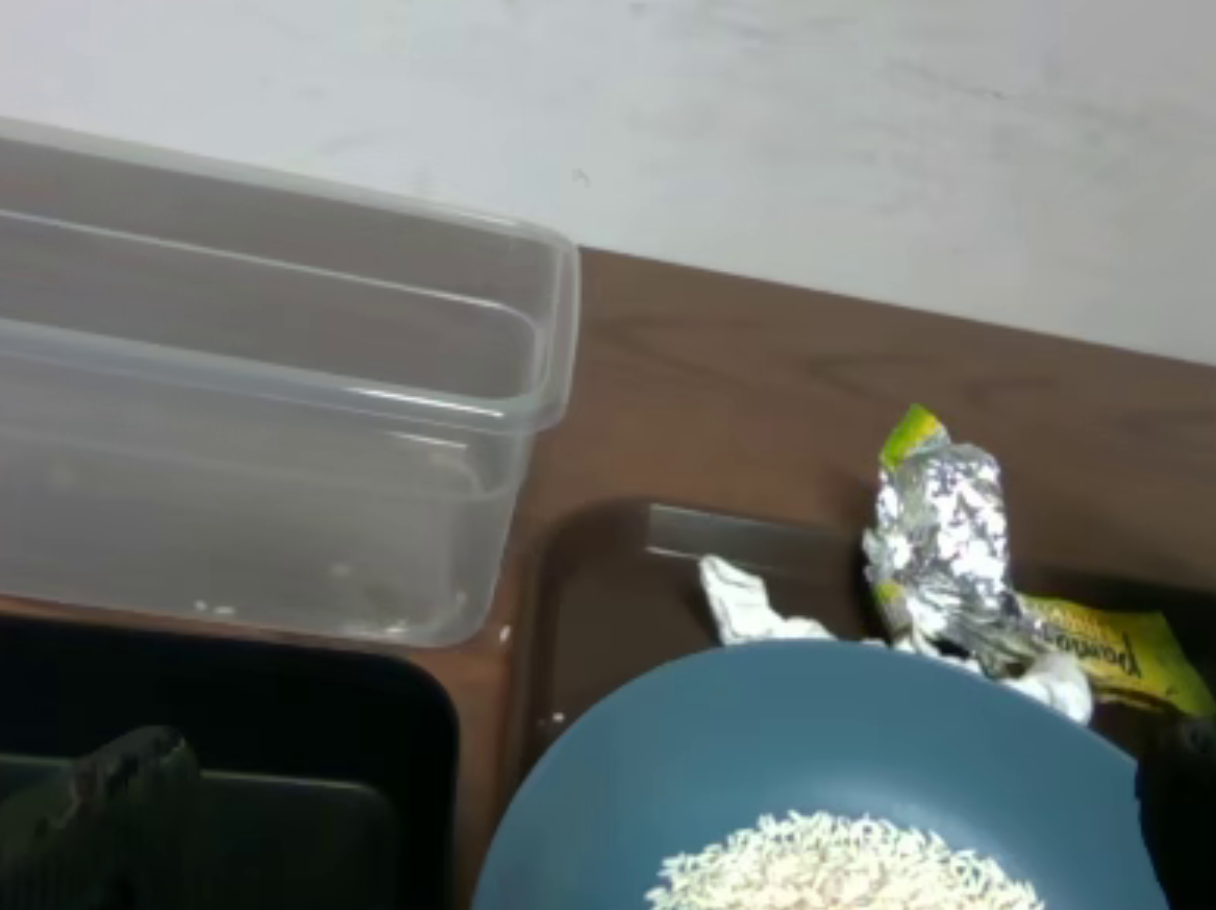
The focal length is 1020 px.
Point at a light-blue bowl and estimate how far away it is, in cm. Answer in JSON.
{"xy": [773, 727], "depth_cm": 28.6}
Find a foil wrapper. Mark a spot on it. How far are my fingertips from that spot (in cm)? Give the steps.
Where the fingertips would meet: pixel (658, 778), depth ≈ 9.5 cm
Foil wrapper: pixel (933, 545), depth ≈ 36.5 cm
Forward = object depth − fingertip depth = 36.5 − 9.5 = 27.0 cm
Right of the fingertips ≈ 9.6 cm
Down from the fingertips ≈ 1.2 cm
Distance = √(forward² + right² + down²) = √(27.0² + 9.6² + 1.2²) = 28.7 cm
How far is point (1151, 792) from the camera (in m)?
0.091
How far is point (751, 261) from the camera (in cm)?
62.6
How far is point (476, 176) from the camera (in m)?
0.588
